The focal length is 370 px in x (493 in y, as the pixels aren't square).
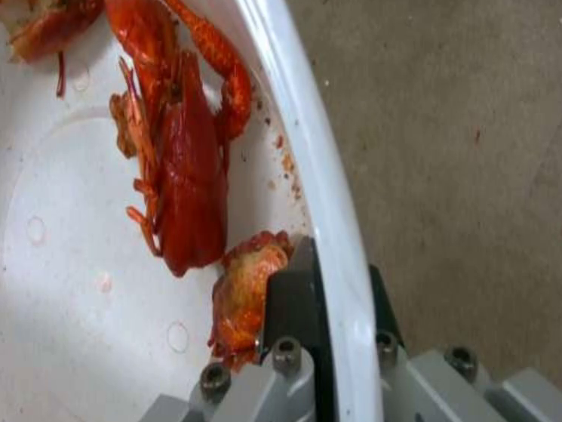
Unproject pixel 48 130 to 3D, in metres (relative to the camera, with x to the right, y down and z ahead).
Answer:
(-0.112, -0.029, 0.180)

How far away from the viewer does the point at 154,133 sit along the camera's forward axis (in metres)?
0.150

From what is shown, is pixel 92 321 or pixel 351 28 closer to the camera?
pixel 92 321

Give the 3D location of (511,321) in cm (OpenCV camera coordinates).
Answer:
(42.1, 15.2, 65.2)

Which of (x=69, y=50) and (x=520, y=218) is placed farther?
(x=520, y=218)

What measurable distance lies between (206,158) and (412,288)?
64.7 cm

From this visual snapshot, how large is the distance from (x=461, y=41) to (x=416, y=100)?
103 mm

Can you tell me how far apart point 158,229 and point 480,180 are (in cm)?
64.5

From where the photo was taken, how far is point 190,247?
0.153m

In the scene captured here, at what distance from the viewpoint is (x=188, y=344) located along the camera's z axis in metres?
0.175

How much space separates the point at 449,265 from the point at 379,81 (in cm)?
29.1

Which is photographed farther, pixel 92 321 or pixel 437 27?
pixel 437 27

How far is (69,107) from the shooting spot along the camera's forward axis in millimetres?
178

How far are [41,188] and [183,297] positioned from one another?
8.3 cm

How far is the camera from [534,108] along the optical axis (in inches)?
24.08

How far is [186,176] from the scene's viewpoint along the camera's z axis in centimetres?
14.6

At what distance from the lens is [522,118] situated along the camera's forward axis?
0.619 meters

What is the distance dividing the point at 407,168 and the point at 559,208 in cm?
25.3

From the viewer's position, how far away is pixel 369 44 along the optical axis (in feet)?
2.307

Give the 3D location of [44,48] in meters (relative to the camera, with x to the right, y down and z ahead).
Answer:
(-0.104, -0.054, 0.165)

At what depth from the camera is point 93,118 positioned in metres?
0.176
